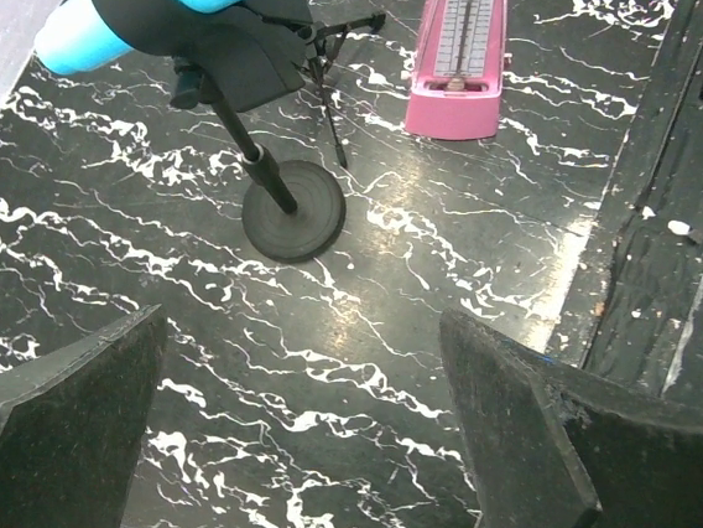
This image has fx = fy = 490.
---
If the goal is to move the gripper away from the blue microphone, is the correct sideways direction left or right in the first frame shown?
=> Right
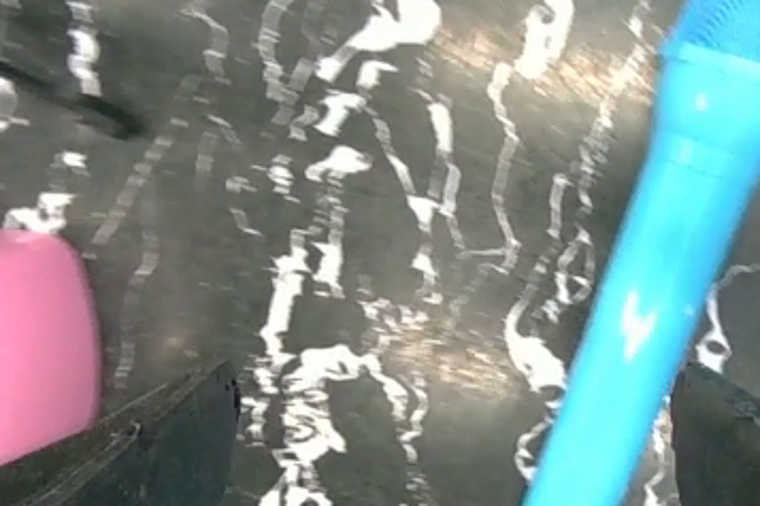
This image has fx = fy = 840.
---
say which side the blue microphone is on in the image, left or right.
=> Right
